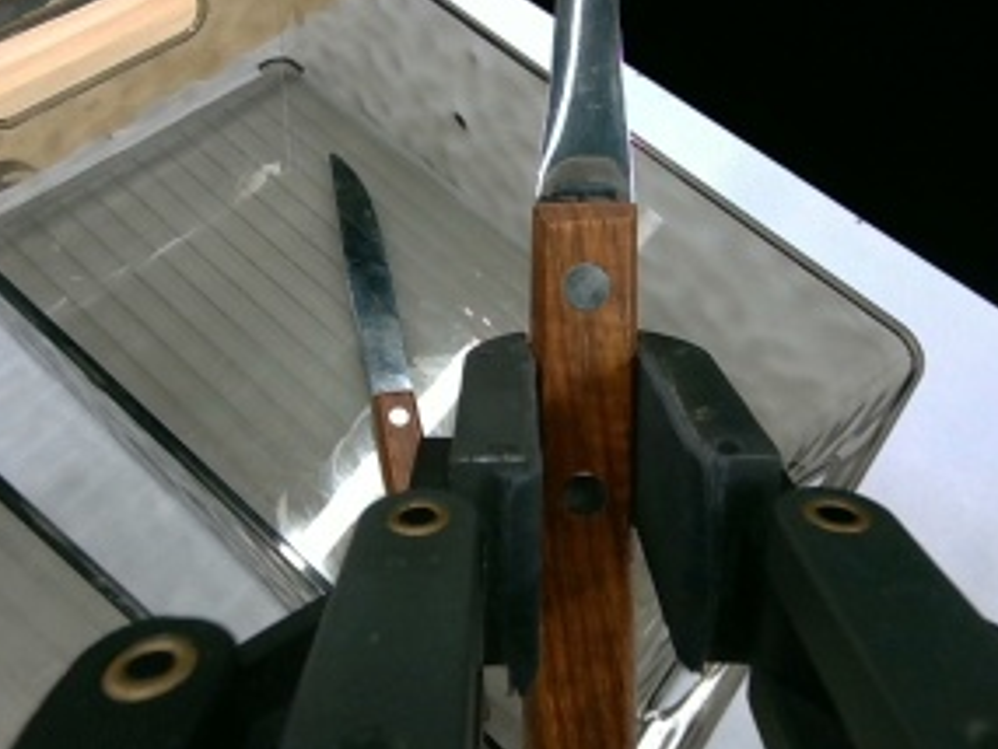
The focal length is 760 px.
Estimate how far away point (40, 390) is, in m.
0.231
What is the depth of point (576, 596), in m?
0.088
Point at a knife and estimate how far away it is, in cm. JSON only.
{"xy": [583, 299], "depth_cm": 8.5}
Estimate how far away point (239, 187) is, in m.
0.284
